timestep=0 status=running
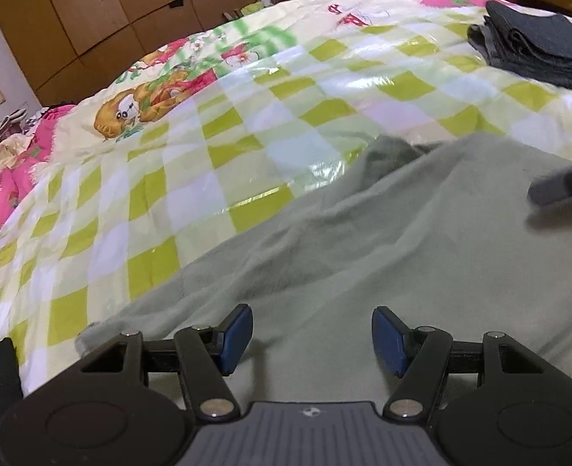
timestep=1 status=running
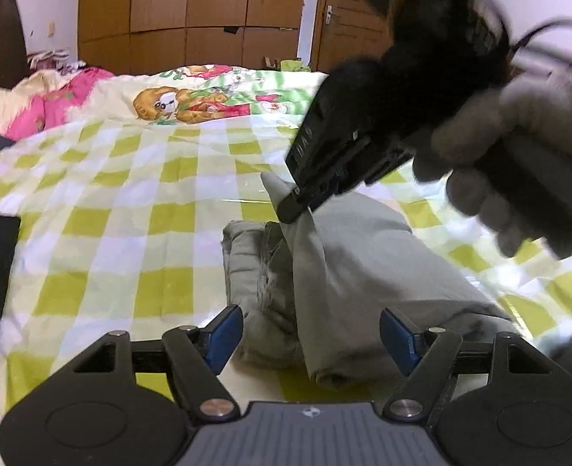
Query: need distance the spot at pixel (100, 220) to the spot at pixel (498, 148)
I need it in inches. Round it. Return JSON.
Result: {"answer_in": 15}
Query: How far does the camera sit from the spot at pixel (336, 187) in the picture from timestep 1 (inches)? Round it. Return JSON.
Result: {"answer_in": 8}
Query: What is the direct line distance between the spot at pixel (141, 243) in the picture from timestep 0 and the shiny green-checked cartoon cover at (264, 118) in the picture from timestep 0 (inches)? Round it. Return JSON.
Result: {"answer_in": 8}
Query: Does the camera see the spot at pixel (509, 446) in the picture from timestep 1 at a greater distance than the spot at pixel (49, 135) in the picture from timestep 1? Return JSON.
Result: {"answer": false}
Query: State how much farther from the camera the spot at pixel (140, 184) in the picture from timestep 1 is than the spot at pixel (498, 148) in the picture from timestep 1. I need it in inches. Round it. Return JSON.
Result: {"answer_in": 12}
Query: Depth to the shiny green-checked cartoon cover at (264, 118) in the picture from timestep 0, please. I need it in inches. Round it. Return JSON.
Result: {"answer_in": 15}
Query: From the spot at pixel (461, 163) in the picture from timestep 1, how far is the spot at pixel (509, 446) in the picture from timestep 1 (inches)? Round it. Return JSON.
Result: {"answer_in": 5}
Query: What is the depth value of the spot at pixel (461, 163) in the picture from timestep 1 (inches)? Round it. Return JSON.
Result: {"answer_in": 5}
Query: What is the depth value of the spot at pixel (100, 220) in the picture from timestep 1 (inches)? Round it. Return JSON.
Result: {"answer_in": 13}
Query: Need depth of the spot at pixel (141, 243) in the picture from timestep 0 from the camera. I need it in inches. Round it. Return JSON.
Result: {"answer_in": 11}
